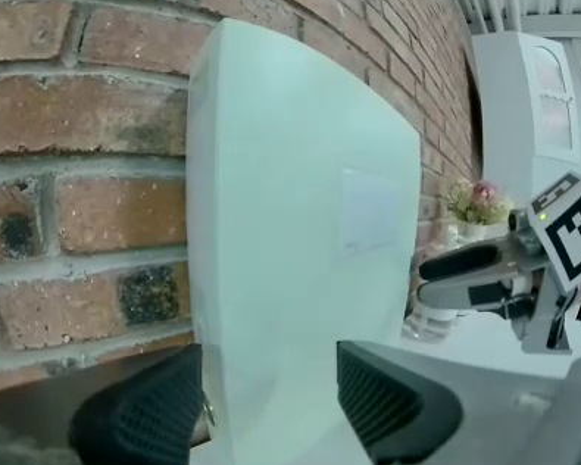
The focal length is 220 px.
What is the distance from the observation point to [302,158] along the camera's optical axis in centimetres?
11.4

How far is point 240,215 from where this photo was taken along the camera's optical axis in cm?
9.5

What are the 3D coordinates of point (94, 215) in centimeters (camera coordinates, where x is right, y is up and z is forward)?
(-11.4, 1.0, 10.1)

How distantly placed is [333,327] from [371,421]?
0.092 m

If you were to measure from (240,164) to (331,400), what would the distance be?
17.4cm

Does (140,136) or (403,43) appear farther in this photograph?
(403,43)

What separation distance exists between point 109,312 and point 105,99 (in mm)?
134

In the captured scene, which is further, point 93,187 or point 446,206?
point 446,206

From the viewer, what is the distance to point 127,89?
98mm

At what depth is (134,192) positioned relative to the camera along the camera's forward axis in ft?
0.375

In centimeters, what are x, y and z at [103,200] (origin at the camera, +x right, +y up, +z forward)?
(-10.9, 1.9, 10.3)

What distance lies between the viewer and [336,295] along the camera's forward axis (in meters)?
0.153

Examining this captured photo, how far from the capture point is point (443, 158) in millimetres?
535

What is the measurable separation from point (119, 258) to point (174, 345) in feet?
0.262

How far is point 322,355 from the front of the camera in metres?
0.135

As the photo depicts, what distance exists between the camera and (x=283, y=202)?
0.399 ft

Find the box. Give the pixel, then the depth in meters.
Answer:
[289,262], 0.110 meters

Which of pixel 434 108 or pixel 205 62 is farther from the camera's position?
pixel 434 108
